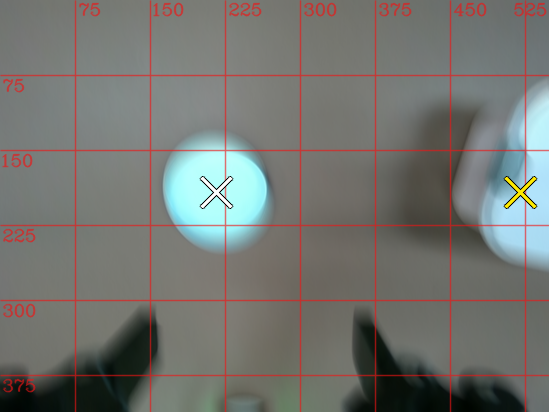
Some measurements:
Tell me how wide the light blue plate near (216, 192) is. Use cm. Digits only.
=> 18.8
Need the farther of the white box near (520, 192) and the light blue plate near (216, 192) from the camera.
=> light blue plate
